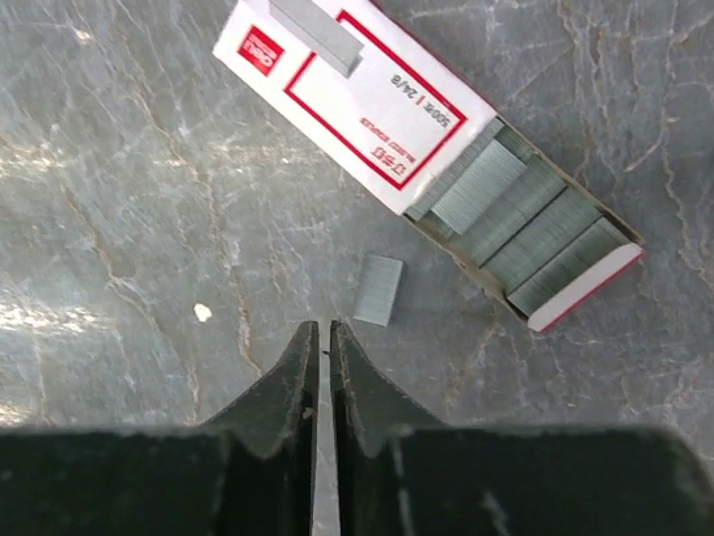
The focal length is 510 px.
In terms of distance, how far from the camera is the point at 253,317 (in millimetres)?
186

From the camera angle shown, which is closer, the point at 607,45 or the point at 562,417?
the point at 607,45

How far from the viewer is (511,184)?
0.154 metres

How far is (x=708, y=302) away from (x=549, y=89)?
0.082m

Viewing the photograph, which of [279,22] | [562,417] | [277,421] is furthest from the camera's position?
[562,417]

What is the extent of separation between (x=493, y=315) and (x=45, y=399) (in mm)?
195

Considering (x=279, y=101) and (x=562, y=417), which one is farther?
(x=562, y=417)

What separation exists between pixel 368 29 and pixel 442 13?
0.080 ft

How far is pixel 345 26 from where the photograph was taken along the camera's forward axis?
12.6 centimetres

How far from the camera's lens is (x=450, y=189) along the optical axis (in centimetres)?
14.9

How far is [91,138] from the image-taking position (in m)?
0.166

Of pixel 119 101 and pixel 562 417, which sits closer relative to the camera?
pixel 119 101

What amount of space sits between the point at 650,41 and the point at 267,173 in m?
0.111

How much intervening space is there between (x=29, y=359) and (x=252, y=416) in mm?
179

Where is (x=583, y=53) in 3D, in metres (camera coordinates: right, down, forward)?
(0.060, -0.057, 0.137)

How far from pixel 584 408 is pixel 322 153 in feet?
0.411

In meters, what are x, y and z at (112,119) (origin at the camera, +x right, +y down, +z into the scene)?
(-0.080, -0.048, 0.163)

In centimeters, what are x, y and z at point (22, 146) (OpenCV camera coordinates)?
(-11.6, -4.2, 17.1)

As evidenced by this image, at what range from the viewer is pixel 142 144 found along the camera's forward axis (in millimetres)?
165

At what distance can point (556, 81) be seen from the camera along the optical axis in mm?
141

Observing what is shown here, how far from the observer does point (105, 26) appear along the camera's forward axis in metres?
0.151

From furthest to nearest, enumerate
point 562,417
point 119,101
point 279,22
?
point 562,417, point 119,101, point 279,22

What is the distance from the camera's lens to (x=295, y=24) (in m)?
0.125
